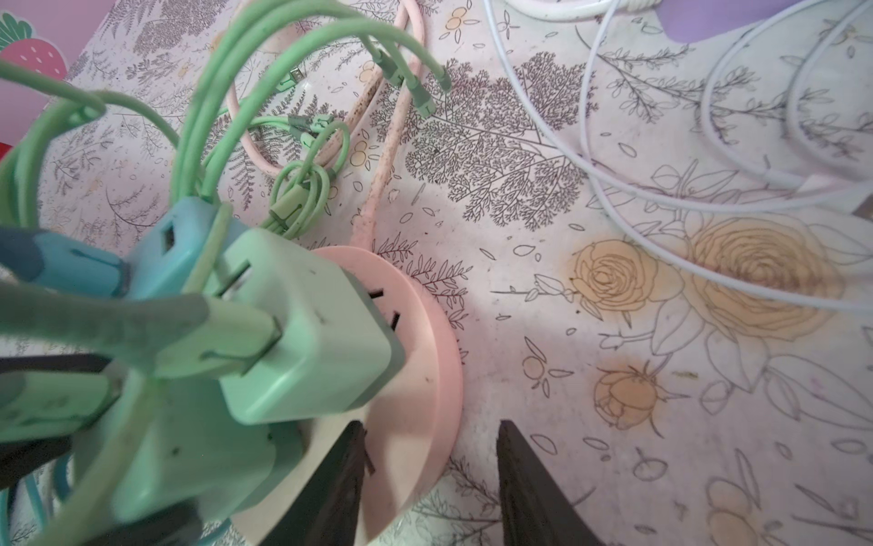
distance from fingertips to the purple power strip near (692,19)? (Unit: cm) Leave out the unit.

19.1

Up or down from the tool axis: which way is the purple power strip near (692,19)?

up

